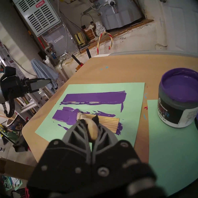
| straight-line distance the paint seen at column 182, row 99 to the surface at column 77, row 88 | 301 mm |
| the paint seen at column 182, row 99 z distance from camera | 113 mm |
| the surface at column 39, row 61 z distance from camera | 959 mm |
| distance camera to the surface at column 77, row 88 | 348 mm |
